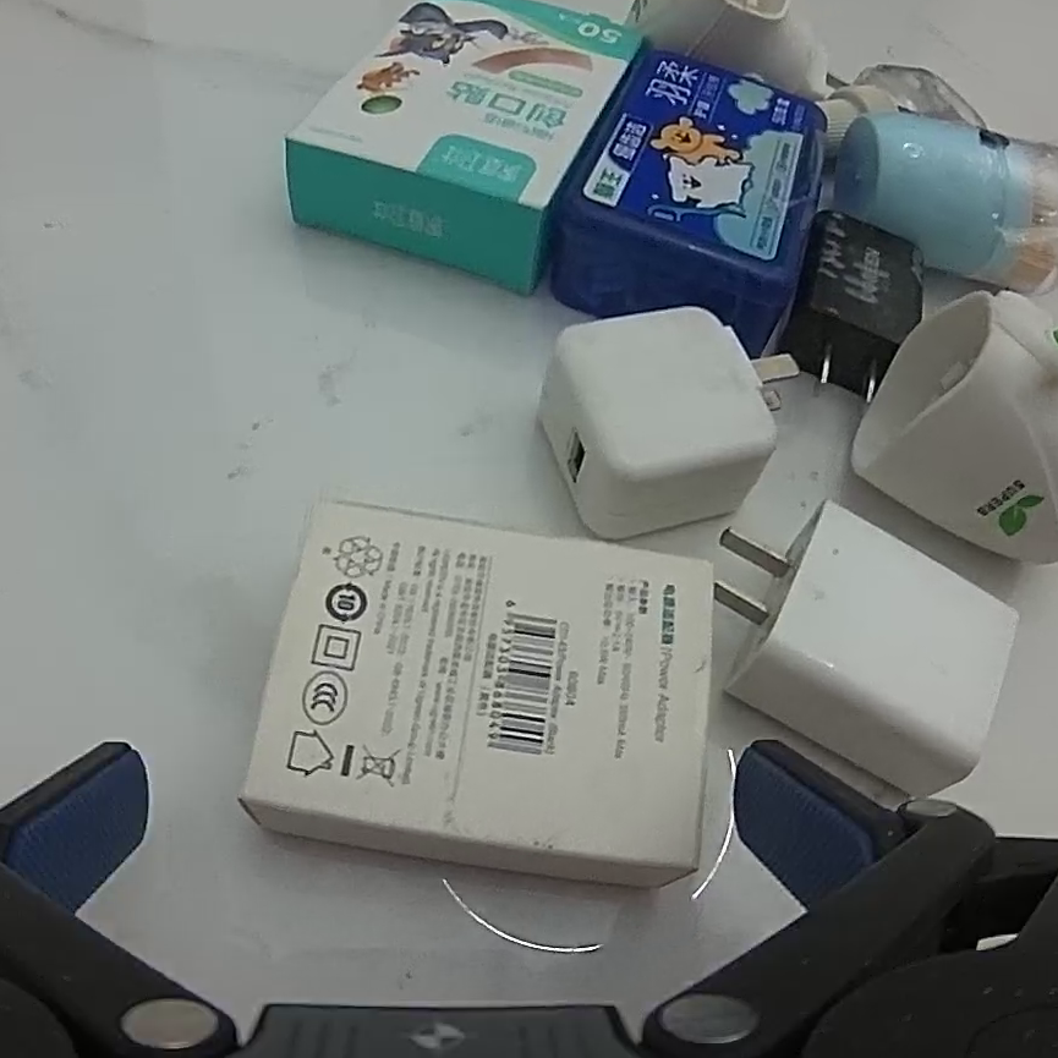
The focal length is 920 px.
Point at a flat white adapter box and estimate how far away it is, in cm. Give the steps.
Position in the image: (486, 688)
Edges: (270, 661), (704, 732)
Size in the image = √((704 - 270)² + (732 - 661)²) = 440 px
True size ≈ 7.5 cm
Depth = focal length · true size / size in the image = 920 · 7.5 / 440 = 15.7 cm
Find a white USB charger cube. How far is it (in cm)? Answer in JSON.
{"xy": [651, 425], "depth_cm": 17.8}
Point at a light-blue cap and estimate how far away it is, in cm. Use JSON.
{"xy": [957, 198], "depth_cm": 20.7}
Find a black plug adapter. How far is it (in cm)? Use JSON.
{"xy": [865, 296], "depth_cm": 20.5}
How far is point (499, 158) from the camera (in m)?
0.207
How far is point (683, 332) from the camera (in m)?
0.188
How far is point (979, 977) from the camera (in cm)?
5.9
